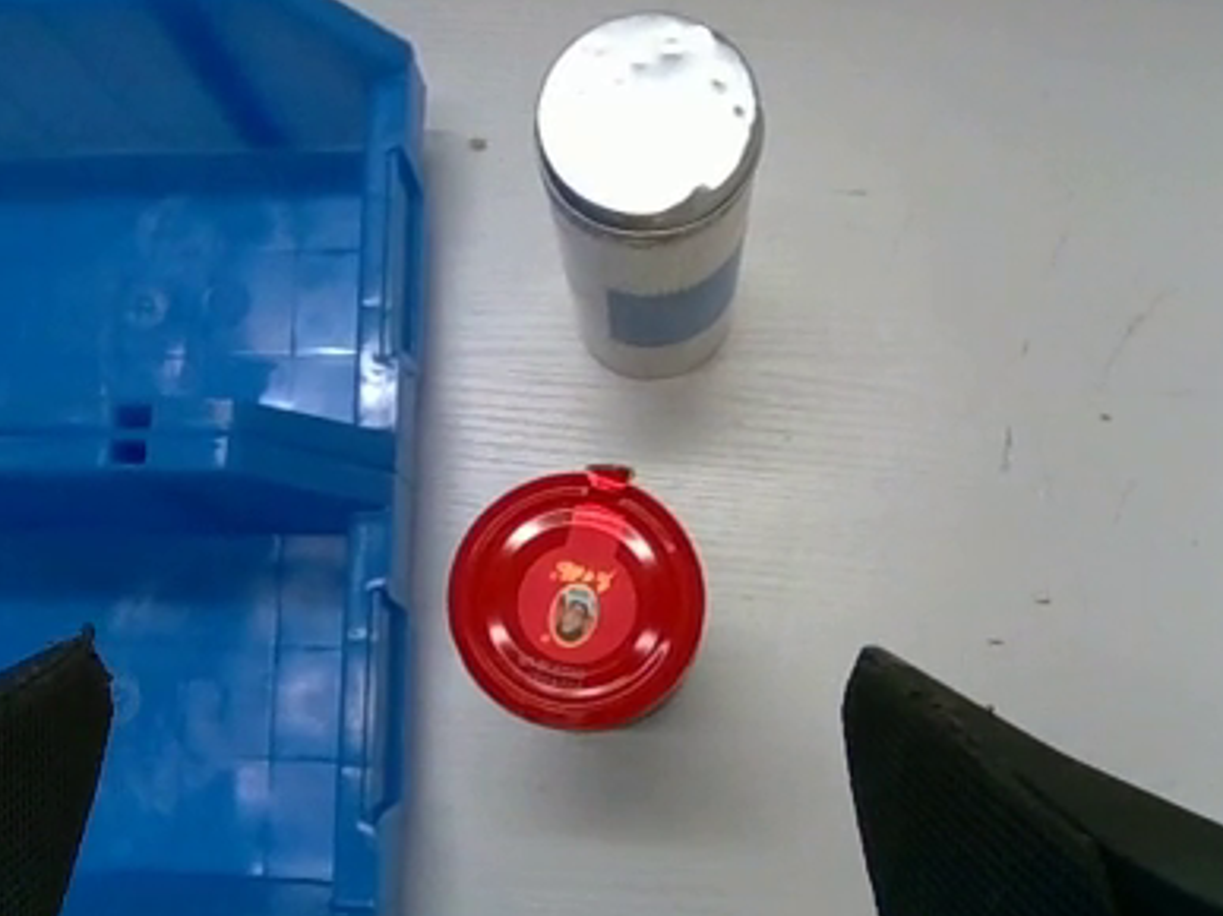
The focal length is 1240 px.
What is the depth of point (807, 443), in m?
0.45
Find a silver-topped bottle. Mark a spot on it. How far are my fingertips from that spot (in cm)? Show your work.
Where the fingertips would meet: pixel (473, 671), depth ≈ 14.9 cm
Silver-topped bottle: pixel (646, 105), depth ≈ 31.7 cm
Ahead = object depth − fingertip depth = 31.7 − 14.9 = 16.8 cm
Right of the fingertips ≈ 3.7 cm
Down from the fingertips ≈ -12.6 cm
Distance = √(ahead² + right² + down²) = √(16.8² + 3.7² + (-12.6)²) = 21.3 cm
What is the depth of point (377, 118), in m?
0.43
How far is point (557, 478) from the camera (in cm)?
32.0
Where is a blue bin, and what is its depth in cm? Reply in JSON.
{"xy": [23, 333], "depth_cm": 48.8}
